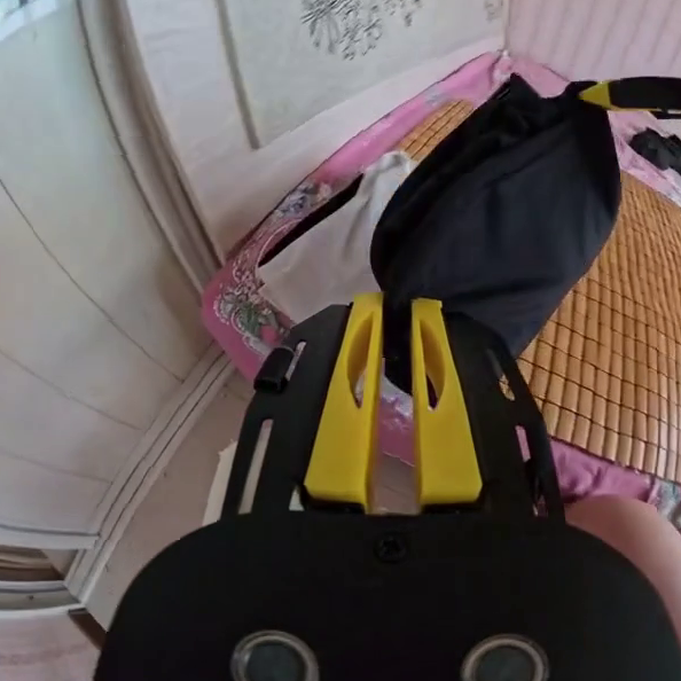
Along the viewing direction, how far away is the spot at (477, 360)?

8.7 cm.

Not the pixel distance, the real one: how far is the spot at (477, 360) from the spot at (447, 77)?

110.6 cm.

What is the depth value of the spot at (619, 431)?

31.0 cm.

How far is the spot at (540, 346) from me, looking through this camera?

37.9 cm.

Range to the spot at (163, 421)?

76.7 cm.

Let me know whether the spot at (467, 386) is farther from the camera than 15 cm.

No.

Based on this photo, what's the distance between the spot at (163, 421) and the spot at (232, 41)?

80.4 cm.

